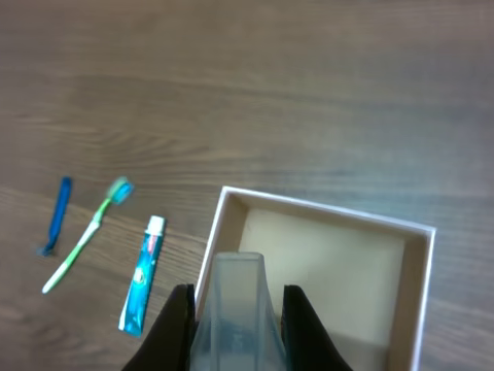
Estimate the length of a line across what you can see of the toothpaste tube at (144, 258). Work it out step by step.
True span ≈ 14.8 cm
Edge pixels: (129, 333), (154, 215)
Apparent span = √((154 − 129)² + (333 − 215)²) = 121 px
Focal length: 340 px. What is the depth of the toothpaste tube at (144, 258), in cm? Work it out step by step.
Distance from the camera = focal length × true span ÷ apparent span = 340 × 14.8 ÷ 121 = 41.6 cm
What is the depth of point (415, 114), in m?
0.396
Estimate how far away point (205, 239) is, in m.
0.421
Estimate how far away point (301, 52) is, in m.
0.453
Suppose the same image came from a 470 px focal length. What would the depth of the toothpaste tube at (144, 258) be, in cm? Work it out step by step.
Distance from the camera = focal length × true span ÷ apparent span = 470 × 14.8 ÷ 121 = 57.5 cm
